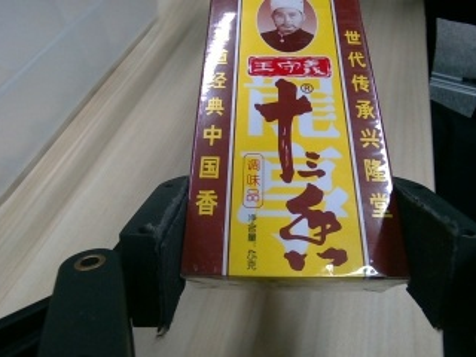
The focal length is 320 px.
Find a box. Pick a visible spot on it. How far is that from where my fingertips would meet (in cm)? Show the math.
Where the fingertips would meet: pixel (287, 200), depth ~ 11.4 cm
Box: pixel (292, 220), depth ~ 8.5 cm
Forward = object depth - fingertip depth = 8.5 - 11.4 = -2.9 cm
Right of the fingertips ~ -0.1 cm
Down from the fingertips ~ 0.4 cm
Distance = sqrt(forward**2 + right**2 + down**2) = sqrt((-2.9)**2 + (-0.1)**2 + 0.4**2) = 2.9 cm
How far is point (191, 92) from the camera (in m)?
0.223
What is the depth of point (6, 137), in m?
0.151
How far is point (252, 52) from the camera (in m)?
0.109
